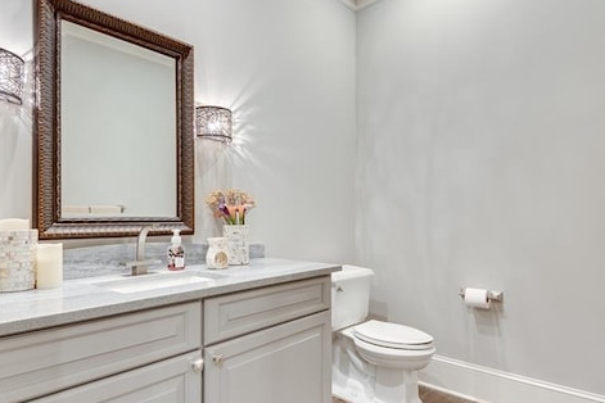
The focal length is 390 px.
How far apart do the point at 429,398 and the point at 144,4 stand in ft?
8.82

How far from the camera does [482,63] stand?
2442mm

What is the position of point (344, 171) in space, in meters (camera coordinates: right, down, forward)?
(0.32, -0.22, 2.95)

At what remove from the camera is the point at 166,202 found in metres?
1.87

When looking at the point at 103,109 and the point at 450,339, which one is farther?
the point at 450,339

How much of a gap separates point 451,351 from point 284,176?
5.10 ft

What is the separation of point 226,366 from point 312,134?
1.73 metres

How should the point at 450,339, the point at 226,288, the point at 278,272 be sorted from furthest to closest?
the point at 450,339, the point at 278,272, the point at 226,288

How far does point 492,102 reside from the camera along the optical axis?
239 centimetres

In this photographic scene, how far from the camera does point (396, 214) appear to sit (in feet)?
9.16

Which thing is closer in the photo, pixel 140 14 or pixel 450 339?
pixel 140 14

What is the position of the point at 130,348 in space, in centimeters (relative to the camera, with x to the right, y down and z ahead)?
(-49, 42, 109)

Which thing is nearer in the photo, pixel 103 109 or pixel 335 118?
pixel 103 109

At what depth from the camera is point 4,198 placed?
1.38 meters

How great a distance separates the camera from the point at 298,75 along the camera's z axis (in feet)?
8.51

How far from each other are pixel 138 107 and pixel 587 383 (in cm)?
266

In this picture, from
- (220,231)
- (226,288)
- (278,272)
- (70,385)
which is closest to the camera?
(70,385)

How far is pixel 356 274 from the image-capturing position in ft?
8.08

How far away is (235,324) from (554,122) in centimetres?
200

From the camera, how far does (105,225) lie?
1.64m

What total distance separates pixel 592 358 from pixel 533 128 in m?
1.26

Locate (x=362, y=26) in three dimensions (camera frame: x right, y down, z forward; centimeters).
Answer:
(46, -134, 305)

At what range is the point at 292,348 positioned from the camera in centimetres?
159
